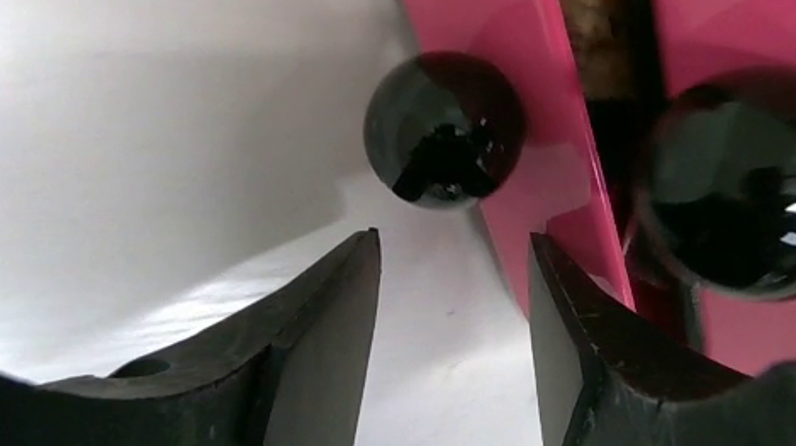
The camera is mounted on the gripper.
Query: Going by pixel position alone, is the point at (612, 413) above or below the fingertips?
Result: below
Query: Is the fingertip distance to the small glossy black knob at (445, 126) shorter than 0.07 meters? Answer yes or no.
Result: yes
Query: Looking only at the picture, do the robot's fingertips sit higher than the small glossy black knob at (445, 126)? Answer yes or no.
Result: no
